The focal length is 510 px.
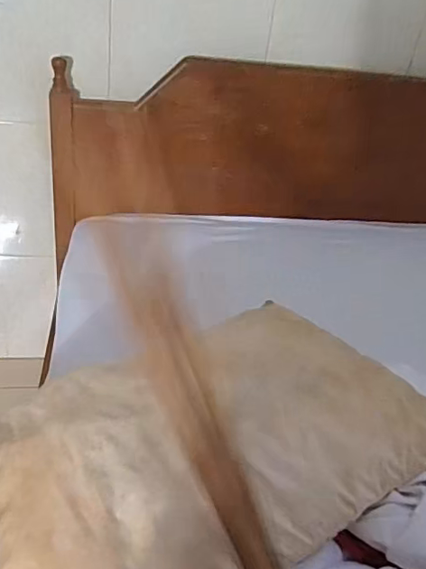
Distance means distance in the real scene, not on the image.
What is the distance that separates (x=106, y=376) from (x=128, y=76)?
968mm

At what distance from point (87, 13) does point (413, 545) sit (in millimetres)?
1306

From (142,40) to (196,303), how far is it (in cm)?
71.5

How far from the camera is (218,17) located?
4.441ft

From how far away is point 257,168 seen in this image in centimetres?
145.9

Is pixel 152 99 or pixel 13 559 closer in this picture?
pixel 13 559

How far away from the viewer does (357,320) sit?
1355 millimetres

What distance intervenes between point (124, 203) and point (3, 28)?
52.8cm

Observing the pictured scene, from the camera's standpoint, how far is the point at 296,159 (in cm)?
144.8

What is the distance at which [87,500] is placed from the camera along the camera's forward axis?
542 mm

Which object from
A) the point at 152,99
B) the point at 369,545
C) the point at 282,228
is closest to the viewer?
the point at 369,545

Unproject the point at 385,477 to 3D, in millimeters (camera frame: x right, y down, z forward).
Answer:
(213, 241, 644)

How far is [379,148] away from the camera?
1427 millimetres

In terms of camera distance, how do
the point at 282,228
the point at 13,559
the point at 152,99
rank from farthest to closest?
1. the point at 282,228
2. the point at 152,99
3. the point at 13,559

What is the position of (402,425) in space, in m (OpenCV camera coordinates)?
(0.243, 0.183, 0.672)

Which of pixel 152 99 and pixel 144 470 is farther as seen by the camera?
pixel 152 99

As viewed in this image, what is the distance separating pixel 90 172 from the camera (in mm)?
1370

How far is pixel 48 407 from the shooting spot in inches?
26.00

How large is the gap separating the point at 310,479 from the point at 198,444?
0.22m

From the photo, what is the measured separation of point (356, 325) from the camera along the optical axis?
1.35 metres

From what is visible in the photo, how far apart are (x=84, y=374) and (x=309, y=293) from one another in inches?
33.87

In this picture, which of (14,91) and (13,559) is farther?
(14,91)

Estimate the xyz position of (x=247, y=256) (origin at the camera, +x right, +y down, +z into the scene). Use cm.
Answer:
(9.4, -7.8, 145.5)
